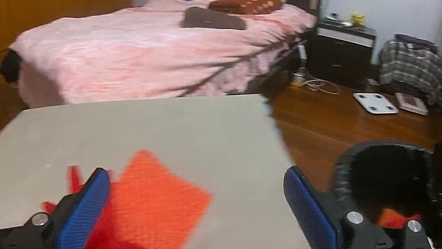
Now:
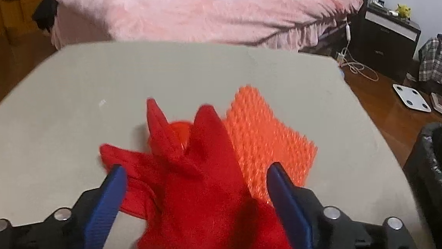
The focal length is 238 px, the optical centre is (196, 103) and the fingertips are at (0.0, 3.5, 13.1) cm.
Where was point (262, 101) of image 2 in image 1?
[156, 160]
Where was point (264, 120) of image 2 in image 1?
[155, 178]
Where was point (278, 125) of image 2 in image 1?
[169, 180]
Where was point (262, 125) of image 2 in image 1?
[152, 182]
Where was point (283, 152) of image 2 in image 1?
[172, 204]
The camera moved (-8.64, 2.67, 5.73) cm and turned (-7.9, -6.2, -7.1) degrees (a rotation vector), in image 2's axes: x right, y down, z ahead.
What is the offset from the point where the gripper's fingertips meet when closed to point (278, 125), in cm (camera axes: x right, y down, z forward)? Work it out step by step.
In image 1: (169, 180)
Lens distortion: small
Without the rotation = (169, 180) rotated by (7.9, 6.2, 7.1) degrees = (188, 143)
Disparity in x = 188 - 278 = -90 px
Pixels from centre = 188 - 196 = -8 px
Depth = (focal length * move right - pixels from centre * move ahead) / disparity = (238 * (-8.64) - (-8) * 5.73) / (-90) = (-2056.32 - (-45.84)) / (-90) = -2010.48 / (-90) = 22.3 cm
Right of the camera ≈ 8.0 cm
Down from the camera ≈ 2.2 cm
From the fingertips = (right, down, depth) - fingertips = (8.0, 2.2, 22.3) - (0.0, 3.5, 13.1) = (8.0, -1.3, 9.2) cm
Between the fingers? no
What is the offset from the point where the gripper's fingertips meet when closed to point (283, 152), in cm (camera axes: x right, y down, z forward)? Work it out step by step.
In image 1: (172, 204)
Lens distortion: too large to triangulate
Depth ≈ 19.4 cm
Right of the camera ≈ 7.6 cm
Down from the camera ≈ 4.3 cm
From the fingertips = (right, down, depth) - fingertips = (7.6, 4.3, 19.4) - (0.0, 3.5, 13.1) = (7.6, 0.8, 6.3) cm
Between the fingers? no
